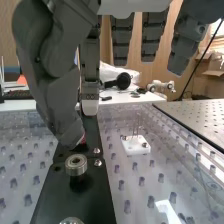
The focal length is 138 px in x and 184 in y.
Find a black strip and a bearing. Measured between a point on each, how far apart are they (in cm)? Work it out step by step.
Black strip: pixel (98, 192), depth ≈ 13.3 cm
Bearing: pixel (76, 164), depth ≈ 14.2 cm
Offset in the image plane ≈ 3.0 cm
Depth offset = 14.2 − 13.3 = 0.9 cm
Distance = √(offset in the image plane² + depth offset²) = √(3.0² + 0.9²) = 3.1 cm
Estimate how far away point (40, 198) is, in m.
0.127
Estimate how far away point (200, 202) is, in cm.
13.2
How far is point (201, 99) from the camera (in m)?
2.150
